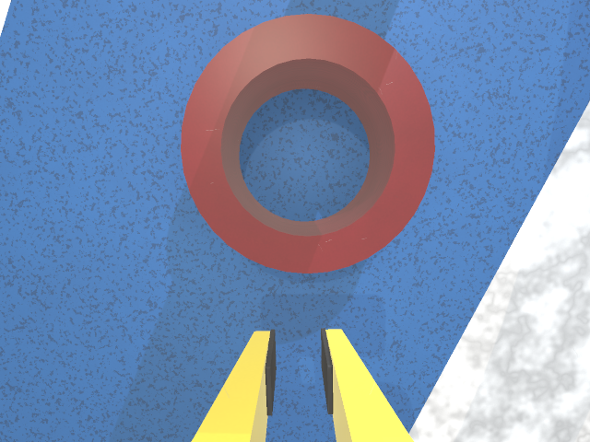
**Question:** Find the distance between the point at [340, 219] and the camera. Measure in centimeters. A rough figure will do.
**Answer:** About 17cm.

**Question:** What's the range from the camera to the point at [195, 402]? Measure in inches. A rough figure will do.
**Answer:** About 8in from the camera.

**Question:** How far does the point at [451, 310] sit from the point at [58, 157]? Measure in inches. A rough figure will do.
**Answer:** Looks like 10in.

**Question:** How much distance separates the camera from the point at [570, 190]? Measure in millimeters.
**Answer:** The point at [570, 190] sits about 194mm away.

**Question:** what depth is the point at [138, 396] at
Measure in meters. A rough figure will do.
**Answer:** I'd say 0.21m.

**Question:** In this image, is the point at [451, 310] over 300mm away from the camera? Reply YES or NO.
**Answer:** NO.

